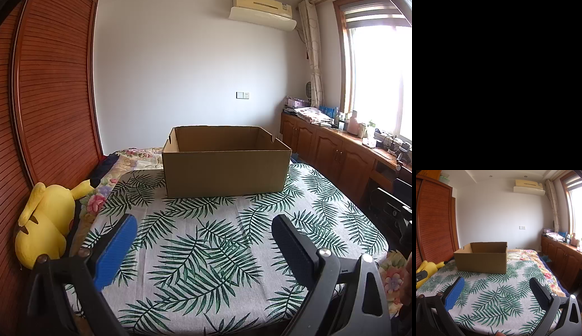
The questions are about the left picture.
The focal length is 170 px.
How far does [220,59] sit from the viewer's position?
5.894ft

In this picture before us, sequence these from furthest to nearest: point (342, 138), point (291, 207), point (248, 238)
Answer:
1. point (342, 138)
2. point (291, 207)
3. point (248, 238)

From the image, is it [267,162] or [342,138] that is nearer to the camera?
[267,162]

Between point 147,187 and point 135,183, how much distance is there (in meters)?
0.045

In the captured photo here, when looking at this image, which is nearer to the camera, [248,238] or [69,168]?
[248,238]

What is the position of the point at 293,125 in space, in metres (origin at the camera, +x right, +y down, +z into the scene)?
(1.088, -0.533, 1.926)

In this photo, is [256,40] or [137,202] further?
[256,40]

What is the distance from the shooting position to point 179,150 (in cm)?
59.8

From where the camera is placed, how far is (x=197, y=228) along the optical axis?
0.330 meters

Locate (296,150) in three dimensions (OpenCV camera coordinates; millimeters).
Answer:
(1118, -217, 1923)

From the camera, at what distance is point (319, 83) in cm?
160.2

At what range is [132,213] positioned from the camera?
36.1 cm

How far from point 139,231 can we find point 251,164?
283 mm

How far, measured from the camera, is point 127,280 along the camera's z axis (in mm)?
212

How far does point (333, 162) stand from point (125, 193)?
166.0 cm

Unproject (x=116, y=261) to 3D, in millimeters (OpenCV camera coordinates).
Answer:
(-49, 52, 77)

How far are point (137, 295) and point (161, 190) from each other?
28.6 centimetres

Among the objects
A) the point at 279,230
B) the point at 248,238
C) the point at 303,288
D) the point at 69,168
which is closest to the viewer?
the point at 279,230

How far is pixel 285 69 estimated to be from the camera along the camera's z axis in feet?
6.222

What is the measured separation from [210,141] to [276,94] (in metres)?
1.951

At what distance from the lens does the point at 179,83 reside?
1877 mm

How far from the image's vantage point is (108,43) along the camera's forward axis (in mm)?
1481

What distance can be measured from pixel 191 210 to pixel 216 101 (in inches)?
74.51
